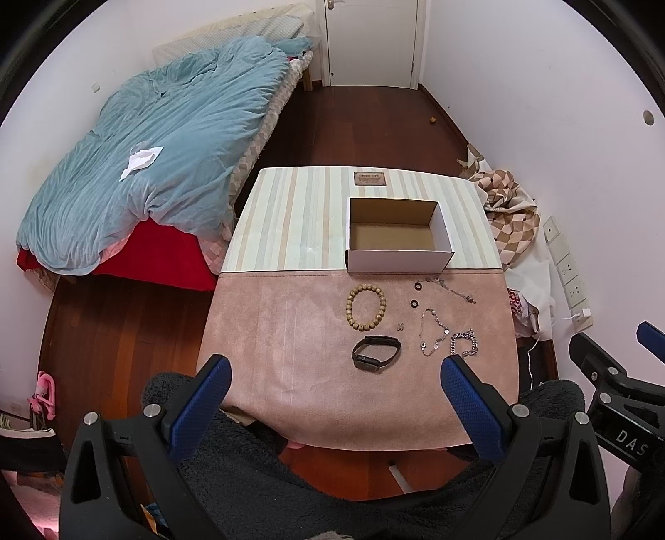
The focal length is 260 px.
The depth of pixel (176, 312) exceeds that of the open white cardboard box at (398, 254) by 501 millimeters.
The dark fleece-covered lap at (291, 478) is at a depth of 289 millimeters.
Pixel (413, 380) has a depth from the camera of 364 millimeters.
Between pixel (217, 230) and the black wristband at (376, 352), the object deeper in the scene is pixel (217, 230).
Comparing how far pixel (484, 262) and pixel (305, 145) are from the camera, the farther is pixel (305, 145).
